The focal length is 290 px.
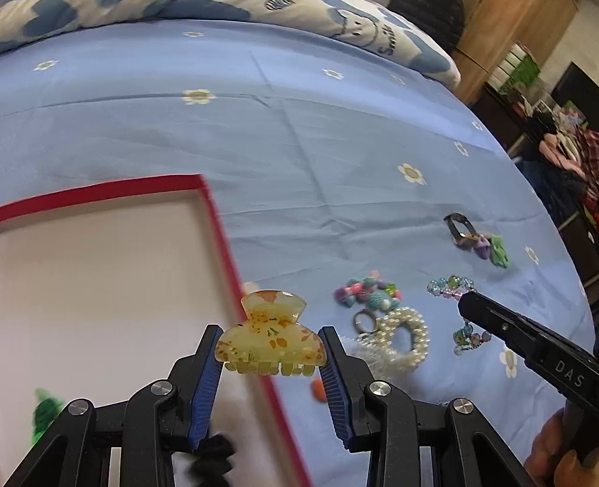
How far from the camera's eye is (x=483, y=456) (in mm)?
50

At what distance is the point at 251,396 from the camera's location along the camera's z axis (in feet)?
0.559

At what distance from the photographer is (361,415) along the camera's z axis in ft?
0.228

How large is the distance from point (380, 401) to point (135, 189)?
0.789ft

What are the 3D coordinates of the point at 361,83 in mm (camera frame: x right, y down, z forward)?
(150, -368, 587)

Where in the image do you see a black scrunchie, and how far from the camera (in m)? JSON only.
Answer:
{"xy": [208, 481], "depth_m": 0.116}

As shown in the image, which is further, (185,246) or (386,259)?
(386,259)

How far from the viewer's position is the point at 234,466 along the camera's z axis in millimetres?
139

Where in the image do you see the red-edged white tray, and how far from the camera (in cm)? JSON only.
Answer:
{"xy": [213, 214], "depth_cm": 22.1}

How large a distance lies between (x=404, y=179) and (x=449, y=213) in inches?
3.51

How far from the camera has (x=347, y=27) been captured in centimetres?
69.2

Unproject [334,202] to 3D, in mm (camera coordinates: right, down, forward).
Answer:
(38, -44, 313)

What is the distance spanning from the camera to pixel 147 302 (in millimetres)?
185

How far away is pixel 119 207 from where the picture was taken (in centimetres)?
21.8

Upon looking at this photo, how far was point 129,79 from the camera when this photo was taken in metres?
0.332

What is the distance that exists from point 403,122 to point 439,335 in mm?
444

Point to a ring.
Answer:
(363, 320)

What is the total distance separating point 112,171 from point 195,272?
14.4 centimetres

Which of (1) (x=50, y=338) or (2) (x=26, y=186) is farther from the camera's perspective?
(2) (x=26, y=186)

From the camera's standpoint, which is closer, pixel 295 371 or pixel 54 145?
pixel 295 371

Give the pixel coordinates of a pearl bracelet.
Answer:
[404,334]
